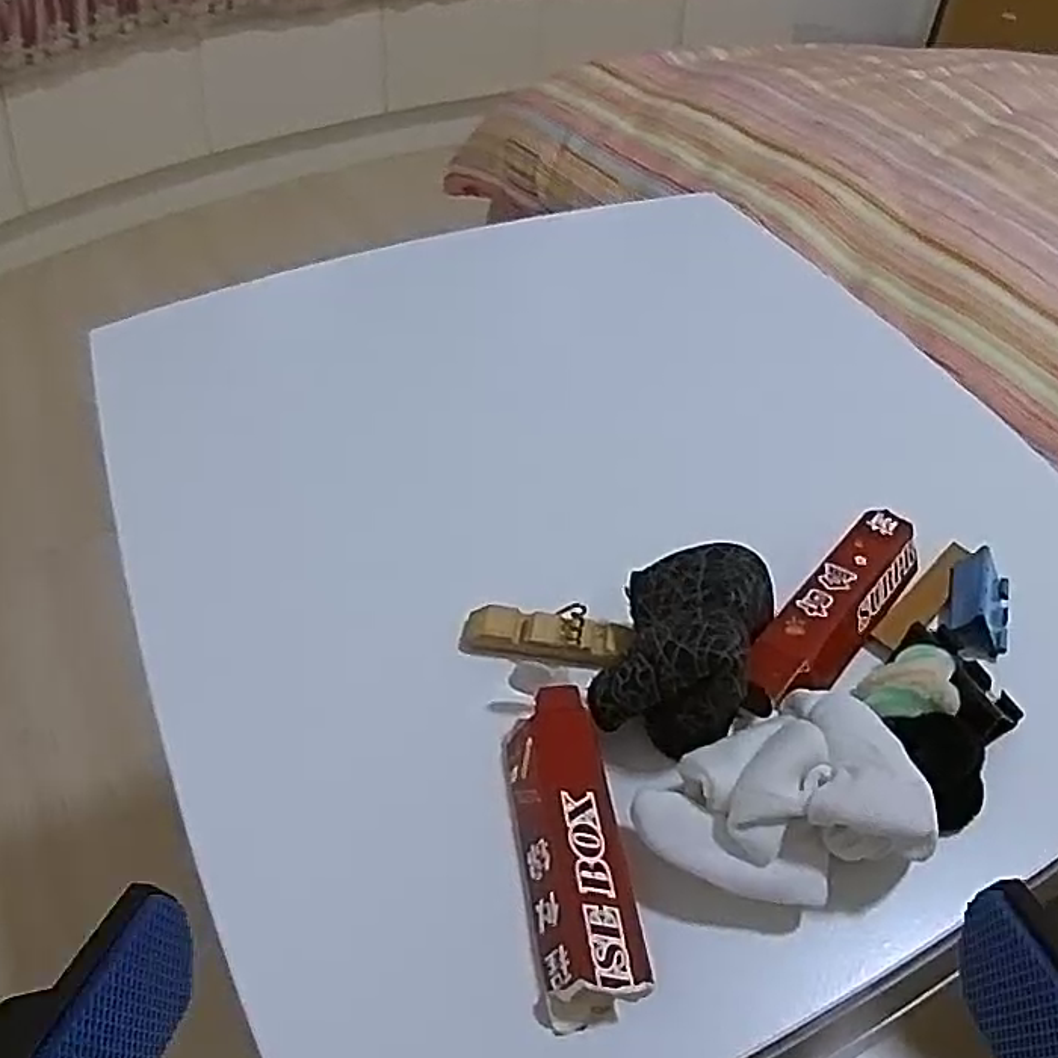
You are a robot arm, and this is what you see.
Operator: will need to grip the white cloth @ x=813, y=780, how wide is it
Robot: Approximately 6.0 centimetres.
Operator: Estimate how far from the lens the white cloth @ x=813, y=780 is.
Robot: Approximately 21.1 centimetres.
